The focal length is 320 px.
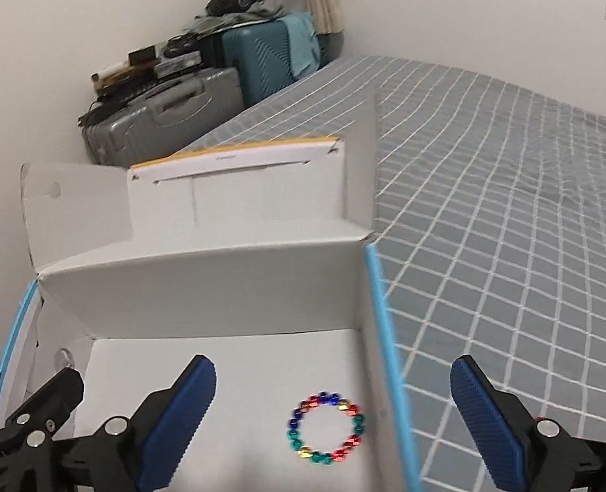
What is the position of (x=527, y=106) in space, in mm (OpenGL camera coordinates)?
(663, 451, -743)

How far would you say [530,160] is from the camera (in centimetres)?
57.3

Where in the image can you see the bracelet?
(327, 428)

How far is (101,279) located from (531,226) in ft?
1.884

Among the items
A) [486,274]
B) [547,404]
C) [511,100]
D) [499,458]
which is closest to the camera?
[499,458]

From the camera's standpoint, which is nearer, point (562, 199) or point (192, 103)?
point (562, 199)

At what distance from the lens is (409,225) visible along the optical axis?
434 millimetres

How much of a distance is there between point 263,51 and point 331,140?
655mm

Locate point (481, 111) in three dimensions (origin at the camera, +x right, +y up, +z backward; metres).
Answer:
(0.481, 0.390, -0.743)

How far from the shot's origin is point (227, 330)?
0.313 m

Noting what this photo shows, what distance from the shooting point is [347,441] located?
0.754ft

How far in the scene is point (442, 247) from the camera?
1.294ft

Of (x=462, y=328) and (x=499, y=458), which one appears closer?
(x=499, y=458)

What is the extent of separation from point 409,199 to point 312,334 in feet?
0.929

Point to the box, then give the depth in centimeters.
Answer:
(202, 290), 27.1 centimeters

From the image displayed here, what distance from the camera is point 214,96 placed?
0.825 metres

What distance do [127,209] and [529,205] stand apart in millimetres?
674

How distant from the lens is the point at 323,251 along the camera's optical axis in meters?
0.241

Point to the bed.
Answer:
(538, 248)

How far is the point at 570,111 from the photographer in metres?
0.704
